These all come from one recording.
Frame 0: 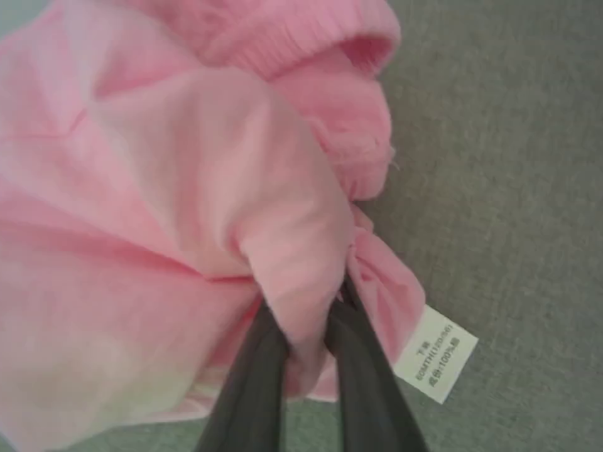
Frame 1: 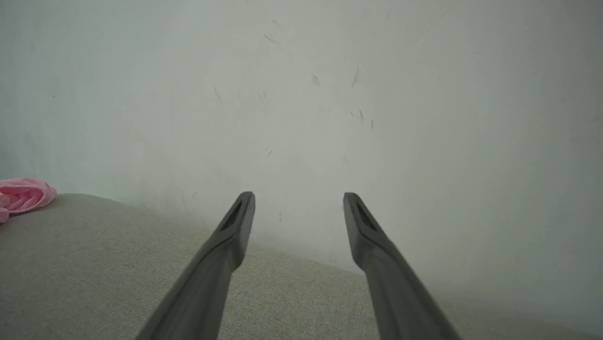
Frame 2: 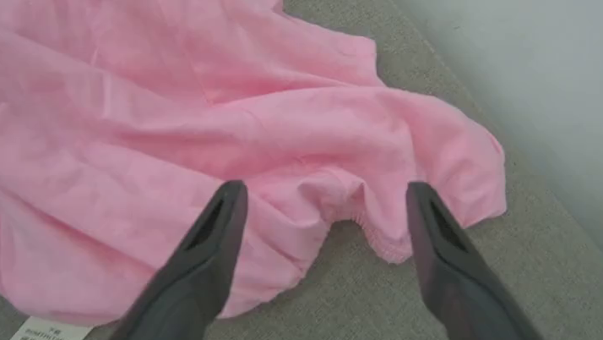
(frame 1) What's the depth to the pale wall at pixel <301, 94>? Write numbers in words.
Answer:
three hundred fifty-seven millimetres
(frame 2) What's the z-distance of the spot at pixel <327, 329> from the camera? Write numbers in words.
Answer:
two hundred forty-three millimetres
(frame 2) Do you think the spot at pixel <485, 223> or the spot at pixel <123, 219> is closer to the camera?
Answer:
the spot at pixel <123, 219>
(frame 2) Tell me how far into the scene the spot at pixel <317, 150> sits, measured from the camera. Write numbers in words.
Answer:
two hundred thirty-five millimetres
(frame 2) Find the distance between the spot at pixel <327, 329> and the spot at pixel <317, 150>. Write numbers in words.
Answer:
one hundred two millimetres
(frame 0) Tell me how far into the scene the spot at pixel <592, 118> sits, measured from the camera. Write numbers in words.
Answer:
one hundred thirty-one millimetres
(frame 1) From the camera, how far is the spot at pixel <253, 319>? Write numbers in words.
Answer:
two hundred twenty millimetres
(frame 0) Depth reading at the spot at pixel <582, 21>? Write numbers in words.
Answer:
one hundred forty-three millimetres
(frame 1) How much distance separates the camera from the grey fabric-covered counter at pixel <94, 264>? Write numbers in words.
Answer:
two hundred seventy-three millimetres
